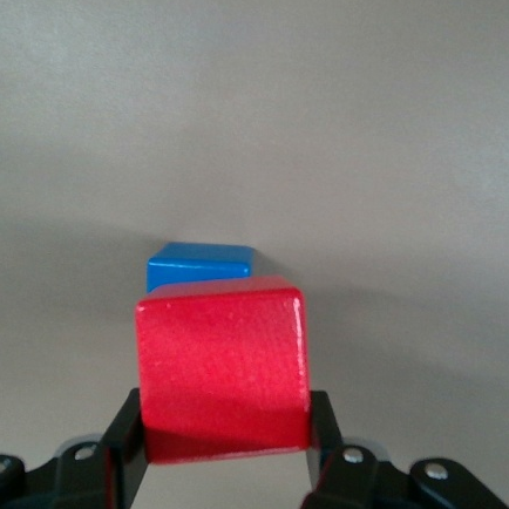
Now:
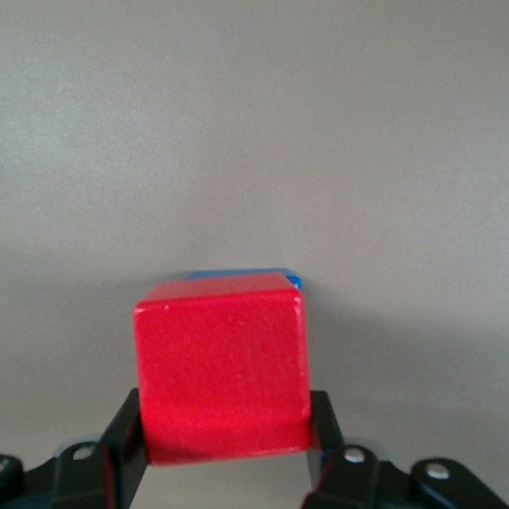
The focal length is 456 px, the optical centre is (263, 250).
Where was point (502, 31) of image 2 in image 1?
[471, 44]
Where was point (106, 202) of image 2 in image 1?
[98, 176]
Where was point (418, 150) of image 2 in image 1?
[377, 152]
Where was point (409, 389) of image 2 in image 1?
[346, 356]
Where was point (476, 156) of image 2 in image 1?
[430, 161]
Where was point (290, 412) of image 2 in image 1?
moved
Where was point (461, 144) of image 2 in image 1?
[418, 150]
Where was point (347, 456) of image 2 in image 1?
on the gripper
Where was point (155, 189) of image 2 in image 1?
[141, 168]
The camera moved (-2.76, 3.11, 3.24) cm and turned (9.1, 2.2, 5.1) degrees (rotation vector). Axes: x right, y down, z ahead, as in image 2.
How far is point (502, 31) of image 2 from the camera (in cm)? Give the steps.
In image 1: (471, 44)
Lens distortion: small
Without the rotation = (471, 44) rotated by (-9.1, -2.2, -5.1) degrees = (424, 113)
Disparity in y = 113 - 31 = 82 px
Pixels from centre = 113 - 250 = -137 px
Depth = (focal length × move down - pixels from centre × move ahead) / disparity = (456 × 3.11 - (-137) × 3.24) / 82 = (1418.16 - (-443.88)) / 82 = 1862.04 / 82 = 22.7 cm
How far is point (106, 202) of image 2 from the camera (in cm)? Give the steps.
In image 1: (98, 176)
Lens distortion: small
Without the rotation = (98, 176) rotated by (-9.1, -2.2, -5.1) degrees = (77, 264)
Disparity in y = 264 - 202 = 62 px
Pixels from centre = 264 - 250 = 14 px
Depth = (focal length × move down - pixels from centre × move ahead) / disparity = (456 × 3.11 - 14 × 3.24) / 62 = (1418.16 - 45.36) / 62 = 1372.8 / 62 = 22.1 cm
